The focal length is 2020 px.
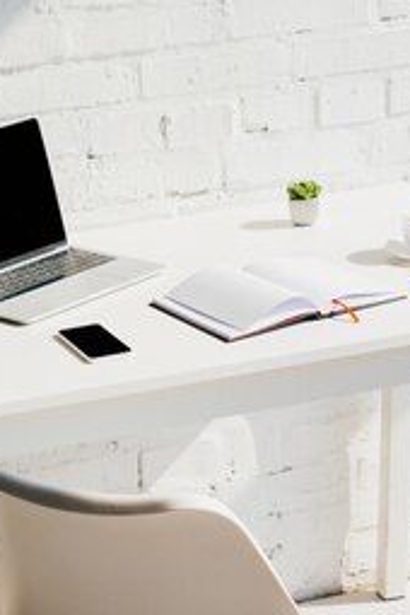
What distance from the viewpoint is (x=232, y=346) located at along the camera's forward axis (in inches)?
99.0

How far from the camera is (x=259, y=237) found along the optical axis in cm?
293

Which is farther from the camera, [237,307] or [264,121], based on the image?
[264,121]

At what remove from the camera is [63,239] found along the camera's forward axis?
287cm

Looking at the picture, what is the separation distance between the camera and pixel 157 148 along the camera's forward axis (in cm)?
302

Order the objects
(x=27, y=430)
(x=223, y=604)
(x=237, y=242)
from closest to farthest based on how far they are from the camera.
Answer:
(x=223, y=604) < (x=27, y=430) < (x=237, y=242)

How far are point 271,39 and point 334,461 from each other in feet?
2.32

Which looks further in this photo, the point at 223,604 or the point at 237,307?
the point at 237,307

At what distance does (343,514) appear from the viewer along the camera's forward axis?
3.31 metres

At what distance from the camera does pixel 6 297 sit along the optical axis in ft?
8.81

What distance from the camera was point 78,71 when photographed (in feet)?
9.63

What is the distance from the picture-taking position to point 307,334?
8.37 ft

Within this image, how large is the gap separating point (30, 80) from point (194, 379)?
66 centimetres

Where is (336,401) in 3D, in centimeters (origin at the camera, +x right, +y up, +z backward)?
(21, -15, -324)

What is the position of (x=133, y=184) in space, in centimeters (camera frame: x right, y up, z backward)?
(-11, 18, -302)

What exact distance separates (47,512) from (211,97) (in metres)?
1.20

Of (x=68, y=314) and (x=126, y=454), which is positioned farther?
(x=126, y=454)

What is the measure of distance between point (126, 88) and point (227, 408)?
65 cm

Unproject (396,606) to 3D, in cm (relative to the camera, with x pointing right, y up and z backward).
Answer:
(31, -49, -328)

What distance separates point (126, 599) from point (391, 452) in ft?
4.34

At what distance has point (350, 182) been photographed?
3.14 m

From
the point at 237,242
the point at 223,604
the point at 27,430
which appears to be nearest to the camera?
the point at 223,604

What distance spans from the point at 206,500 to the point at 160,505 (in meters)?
0.05
